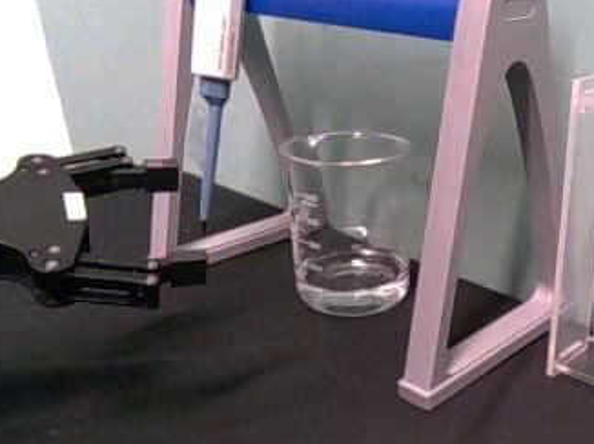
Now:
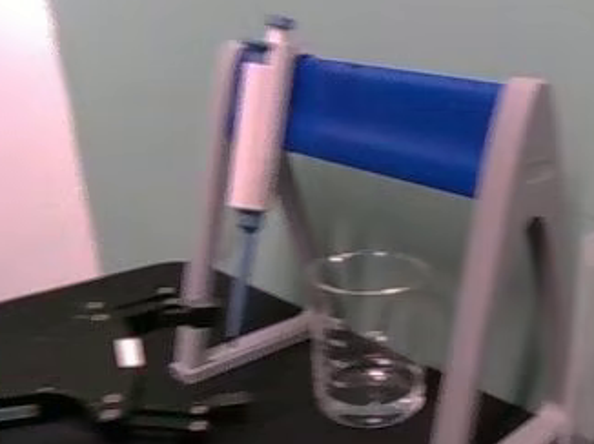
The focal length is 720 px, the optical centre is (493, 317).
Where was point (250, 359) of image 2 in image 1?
[226, 255]
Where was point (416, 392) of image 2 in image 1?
[400, 281]
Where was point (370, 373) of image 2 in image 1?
[353, 263]
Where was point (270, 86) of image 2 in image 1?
out of view
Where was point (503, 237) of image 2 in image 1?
[484, 80]
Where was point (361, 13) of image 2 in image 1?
out of view
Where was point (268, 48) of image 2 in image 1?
out of view
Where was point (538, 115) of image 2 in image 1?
out of view
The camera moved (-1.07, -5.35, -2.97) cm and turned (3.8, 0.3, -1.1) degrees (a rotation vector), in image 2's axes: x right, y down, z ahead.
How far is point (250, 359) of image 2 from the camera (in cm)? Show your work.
Same point in image 1: (226, 255)
Lens distortion: small
With the camera's turn undone = (226, 255) rotated by (-3.8, -0.3, 1.1) degrees = (223, 298)
Parallax in y = 298 - 359 = -61 px
Pixels from centre = 298 - 317 = -19 px
Depth = (focal length * move down - pixels from centre * move ahead) / parallax = (720 * (-5.35) - (-19) * (-2.97)) / (-61) = (-3852 - 56.43) / (-61) = -3908.43 / (-61) = 64.1 cm
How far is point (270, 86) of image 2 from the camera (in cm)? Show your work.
Same point in image 1: out of view, so can't triangulate
Depth by eye ≈ 49.1 cm
